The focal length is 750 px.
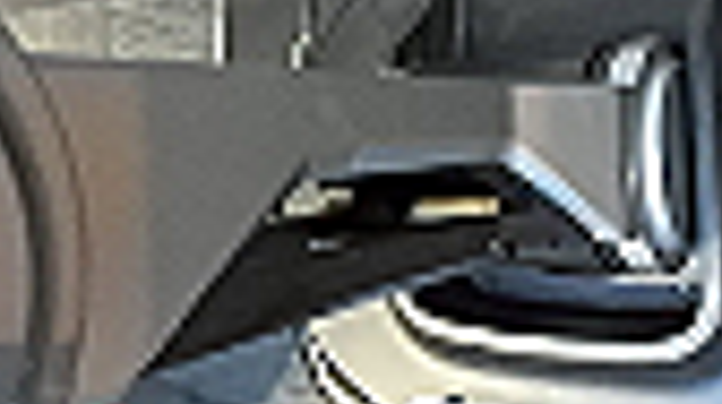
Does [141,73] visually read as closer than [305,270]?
Yes

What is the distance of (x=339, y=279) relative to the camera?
23.5 centimetres

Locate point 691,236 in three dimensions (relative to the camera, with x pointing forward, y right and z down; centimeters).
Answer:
(38.7, 17.7, 1.9)

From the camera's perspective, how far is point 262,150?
0.640ft

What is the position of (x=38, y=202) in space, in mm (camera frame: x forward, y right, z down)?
(145, -59, 0)

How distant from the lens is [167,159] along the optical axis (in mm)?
176

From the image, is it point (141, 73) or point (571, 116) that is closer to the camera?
point (141, 73)

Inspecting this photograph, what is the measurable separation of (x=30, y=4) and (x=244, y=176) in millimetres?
1293

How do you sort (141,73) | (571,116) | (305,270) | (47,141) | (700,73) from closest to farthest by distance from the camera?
1. (47,141)
2. (141,73)
3. (305,270)
4. (571,116)
5. (700,73)

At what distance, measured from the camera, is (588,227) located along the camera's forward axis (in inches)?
13.30

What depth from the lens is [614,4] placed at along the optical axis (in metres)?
0.470

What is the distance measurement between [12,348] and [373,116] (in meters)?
0.116

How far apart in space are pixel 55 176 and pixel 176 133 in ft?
0.116

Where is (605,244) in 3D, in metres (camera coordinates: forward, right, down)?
(0.365, 0.122, 0.021)

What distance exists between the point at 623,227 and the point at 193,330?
22.2cm

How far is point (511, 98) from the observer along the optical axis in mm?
290

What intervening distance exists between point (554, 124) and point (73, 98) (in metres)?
0.205

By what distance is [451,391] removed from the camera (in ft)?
1.682

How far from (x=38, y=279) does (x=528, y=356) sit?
1.228 ft

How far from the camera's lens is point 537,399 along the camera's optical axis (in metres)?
0.474

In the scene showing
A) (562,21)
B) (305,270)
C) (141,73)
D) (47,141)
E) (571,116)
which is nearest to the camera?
(47,141)

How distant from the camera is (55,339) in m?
0.153

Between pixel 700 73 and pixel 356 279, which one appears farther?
pixel 700 73
